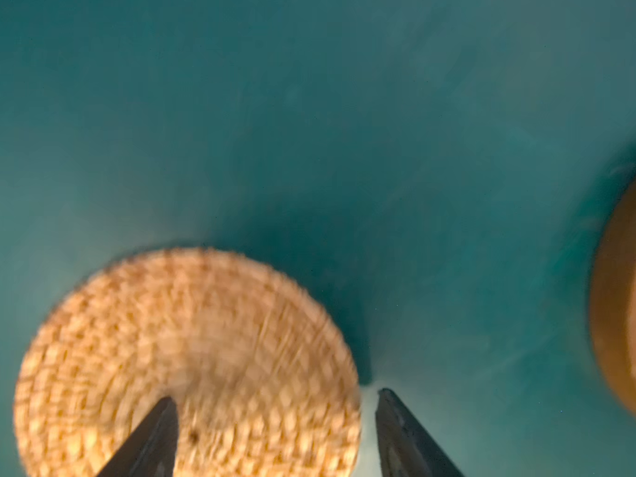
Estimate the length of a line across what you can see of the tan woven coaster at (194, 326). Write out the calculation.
Actual size: about 10.0 cm
Opposite edges: (22, 363), (353, 363)
Apparent size = 353 - 22 = 331 px
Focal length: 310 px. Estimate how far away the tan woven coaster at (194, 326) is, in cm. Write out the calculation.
Depth = focal length * actual size / apparent size = 310 * 10.0 / 331 = 9.4 cm
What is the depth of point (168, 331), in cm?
9.3
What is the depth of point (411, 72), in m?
0.088
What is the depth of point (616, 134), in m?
0.092
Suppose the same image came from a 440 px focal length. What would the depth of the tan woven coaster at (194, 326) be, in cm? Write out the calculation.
Depth = focal length * actual size / apparent size = 440 * 10.0 / 331 = 13.3 cm
